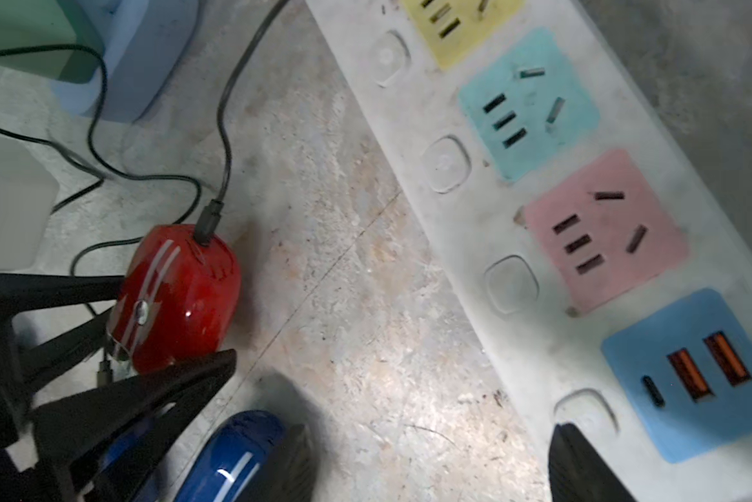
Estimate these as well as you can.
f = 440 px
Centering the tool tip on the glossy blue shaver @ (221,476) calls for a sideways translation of 8.9 centimetres left.
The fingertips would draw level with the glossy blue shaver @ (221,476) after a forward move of 5.7 centimetres.
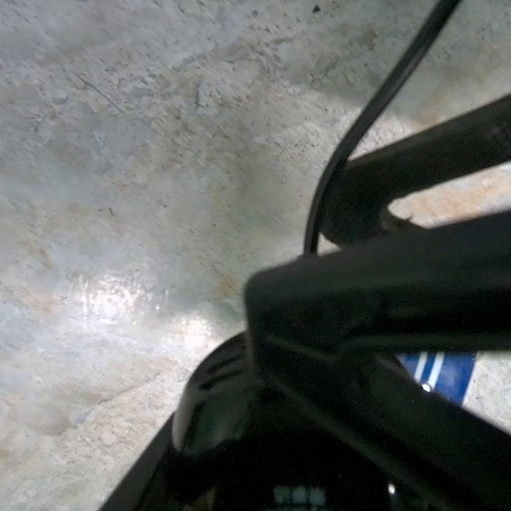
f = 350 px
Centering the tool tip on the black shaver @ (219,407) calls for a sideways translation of 1.9 centimetres left.
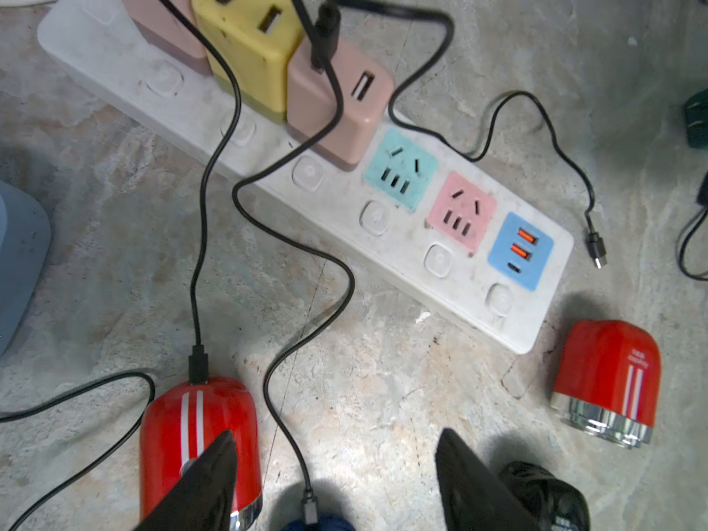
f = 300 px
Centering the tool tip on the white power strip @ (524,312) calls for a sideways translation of 10.7 centimetres right.
